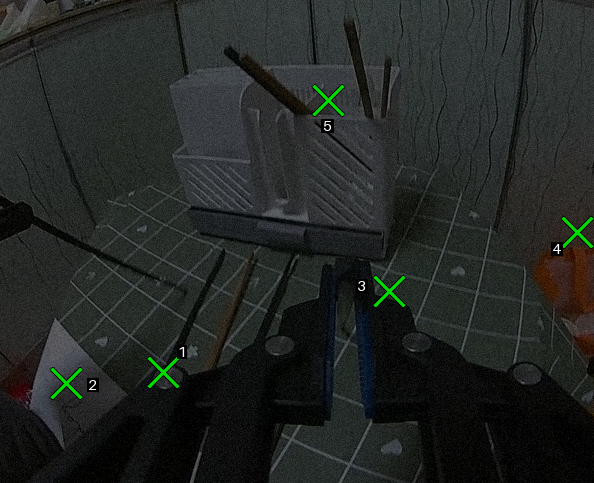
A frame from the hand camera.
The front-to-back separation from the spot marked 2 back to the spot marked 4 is 0.322 m.
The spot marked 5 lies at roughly 0.352 m from the camera.
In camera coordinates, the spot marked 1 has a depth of 0.076 m.
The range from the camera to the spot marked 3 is 0.343 m.
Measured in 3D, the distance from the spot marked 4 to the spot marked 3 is 0.584 m.
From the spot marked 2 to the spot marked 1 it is 0.318 m.
